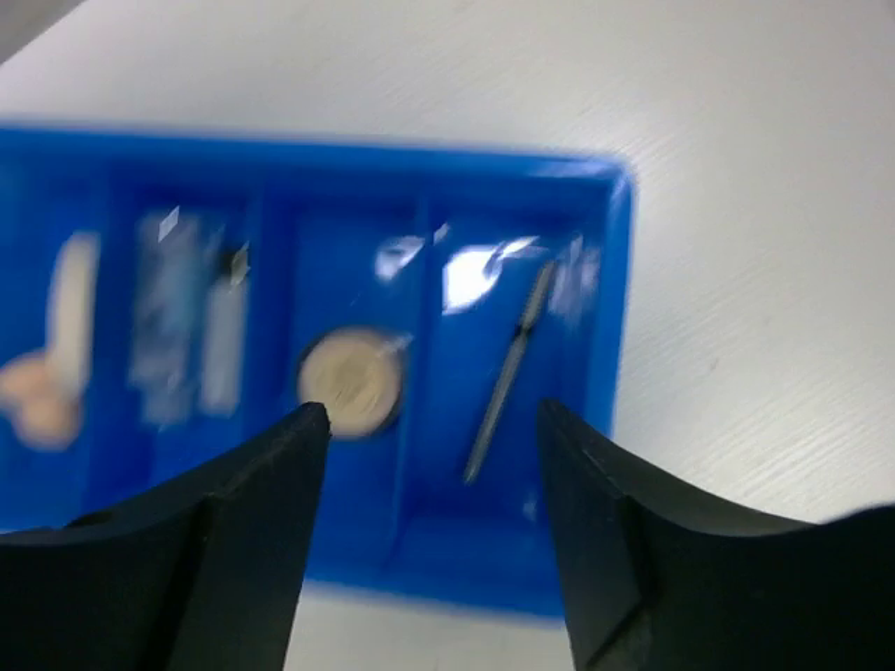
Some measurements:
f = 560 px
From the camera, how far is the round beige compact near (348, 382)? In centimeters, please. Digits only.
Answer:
29.2
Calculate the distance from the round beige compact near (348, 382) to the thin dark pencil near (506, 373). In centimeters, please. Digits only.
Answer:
8.6
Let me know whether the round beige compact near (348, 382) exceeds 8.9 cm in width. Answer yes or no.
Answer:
No.
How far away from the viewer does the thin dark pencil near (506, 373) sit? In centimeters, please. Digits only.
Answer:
30.6
